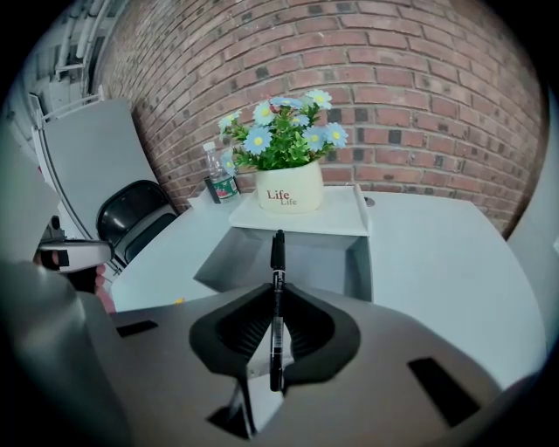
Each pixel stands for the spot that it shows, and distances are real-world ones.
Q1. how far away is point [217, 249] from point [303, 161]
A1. 7.9 inches

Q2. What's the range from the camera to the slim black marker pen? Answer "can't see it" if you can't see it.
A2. 5.1 inches

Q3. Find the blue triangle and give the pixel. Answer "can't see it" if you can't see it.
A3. can't see it

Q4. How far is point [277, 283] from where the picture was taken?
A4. 4.6 inches

